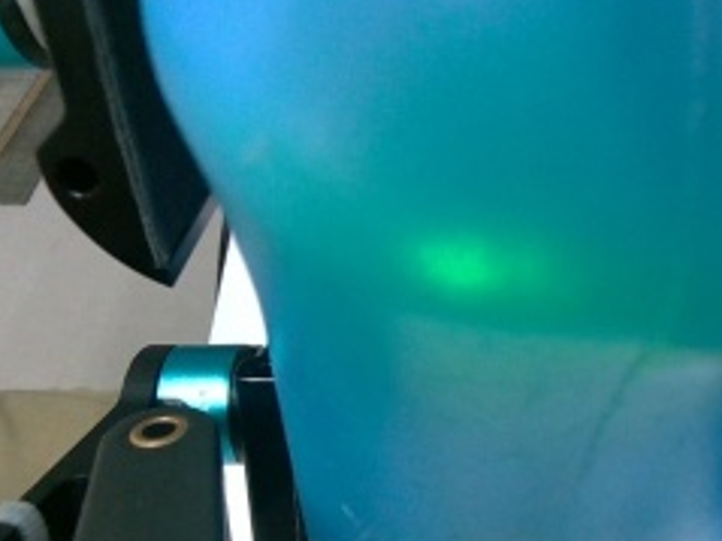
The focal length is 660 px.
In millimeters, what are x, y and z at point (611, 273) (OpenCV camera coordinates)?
(17, 0, 42)

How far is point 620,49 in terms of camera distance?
37 mm

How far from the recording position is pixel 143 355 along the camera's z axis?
0.094m

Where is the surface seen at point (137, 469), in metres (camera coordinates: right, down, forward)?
(-0.022, 0.019, 0.066)

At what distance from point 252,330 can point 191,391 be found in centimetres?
23.1

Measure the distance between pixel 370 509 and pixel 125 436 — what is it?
2.7 centimetres

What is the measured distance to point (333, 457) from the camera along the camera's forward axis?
0.213 feet

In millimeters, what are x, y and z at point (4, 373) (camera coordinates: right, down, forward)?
(-604, 176, 1169)

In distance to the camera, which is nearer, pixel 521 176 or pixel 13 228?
pixel 521 176

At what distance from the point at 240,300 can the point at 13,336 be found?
3.460 ft

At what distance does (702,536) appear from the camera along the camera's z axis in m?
0.065

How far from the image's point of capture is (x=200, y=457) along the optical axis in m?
0.067

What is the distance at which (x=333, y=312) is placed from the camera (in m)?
0.051

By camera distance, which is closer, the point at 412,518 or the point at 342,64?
the point at 342,64

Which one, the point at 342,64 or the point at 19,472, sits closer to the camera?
the point at 342,64

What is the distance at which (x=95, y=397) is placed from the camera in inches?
17.78

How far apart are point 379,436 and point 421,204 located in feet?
0.082

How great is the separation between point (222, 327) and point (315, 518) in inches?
9.83

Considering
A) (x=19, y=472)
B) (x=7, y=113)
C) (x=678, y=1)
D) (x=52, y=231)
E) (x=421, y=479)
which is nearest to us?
(x=678, y=1)

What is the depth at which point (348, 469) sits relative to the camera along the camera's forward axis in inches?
2.55

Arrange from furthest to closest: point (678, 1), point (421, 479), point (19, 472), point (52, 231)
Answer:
point (52, 231) > point (19, 472) > point (421, 479) > point (678, 1)

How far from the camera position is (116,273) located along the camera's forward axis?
4.255 ft

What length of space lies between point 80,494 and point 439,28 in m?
0.068
